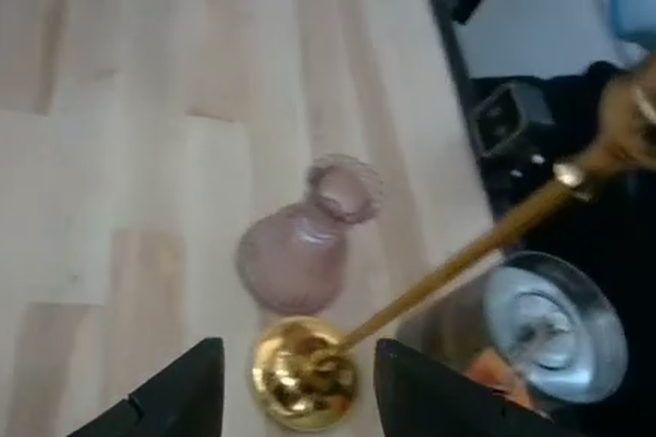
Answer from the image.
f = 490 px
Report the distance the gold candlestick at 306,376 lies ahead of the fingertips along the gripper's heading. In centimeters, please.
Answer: 15.6 cm.
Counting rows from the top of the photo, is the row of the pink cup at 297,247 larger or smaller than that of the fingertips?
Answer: Smaller.
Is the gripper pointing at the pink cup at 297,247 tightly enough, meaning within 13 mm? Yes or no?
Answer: No.
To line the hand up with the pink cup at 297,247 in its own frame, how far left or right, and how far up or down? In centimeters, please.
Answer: 1.2 cm right; 2.5 cm down.
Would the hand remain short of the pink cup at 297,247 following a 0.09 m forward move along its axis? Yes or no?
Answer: Yes.
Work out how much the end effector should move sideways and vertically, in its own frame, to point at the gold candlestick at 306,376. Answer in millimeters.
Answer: 19 mm right; 103 mm down.
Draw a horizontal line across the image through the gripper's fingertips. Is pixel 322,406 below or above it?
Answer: Below.
